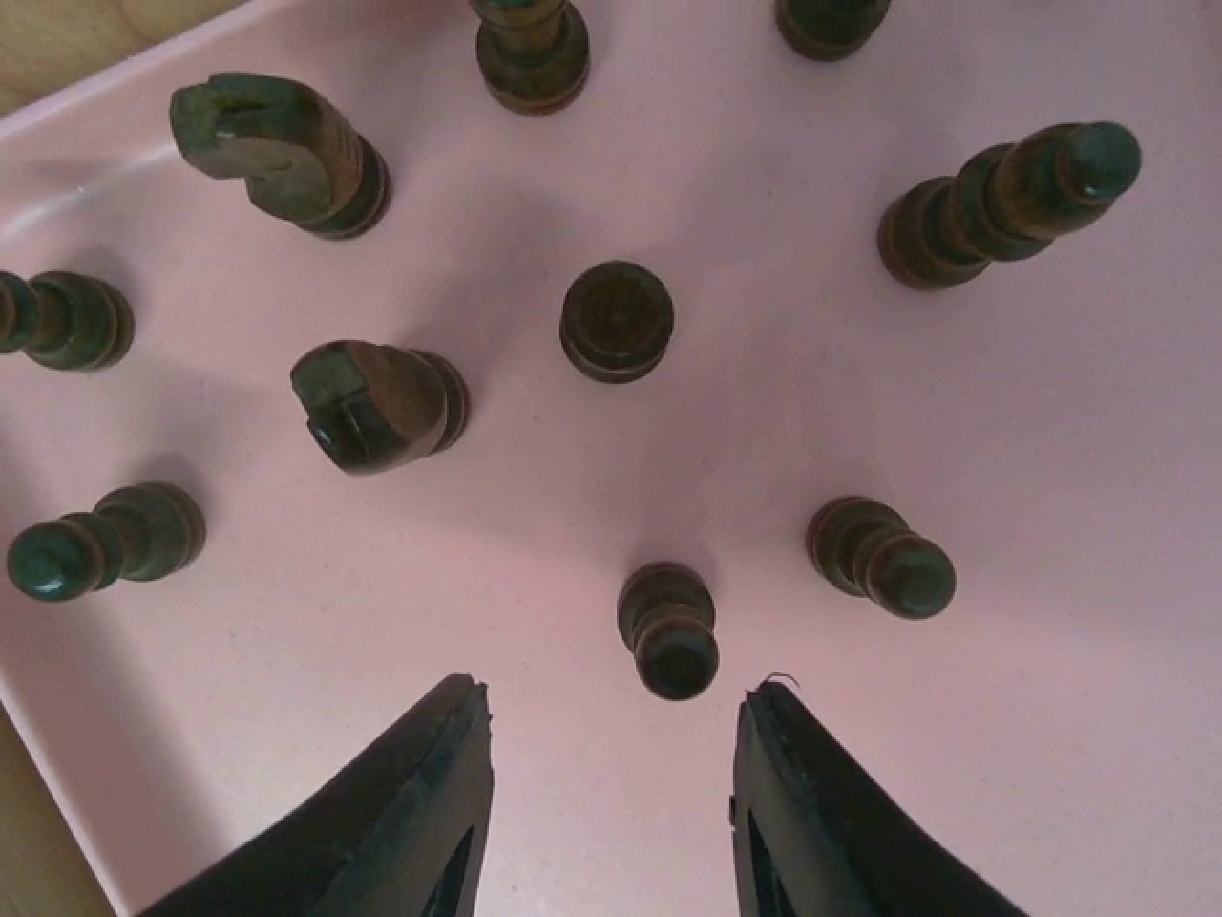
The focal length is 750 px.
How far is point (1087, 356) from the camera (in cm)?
12.2
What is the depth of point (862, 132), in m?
0.118
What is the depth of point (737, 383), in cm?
12.2
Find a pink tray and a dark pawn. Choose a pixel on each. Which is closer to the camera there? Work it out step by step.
Pink tray: at (1028, 409), depth ≈ 12.2 cm
Dark pawn: at (1028, 191), depth ≈ 8.4 cm
Comparison: 8.4 < 12.2
Answer: dark pawn
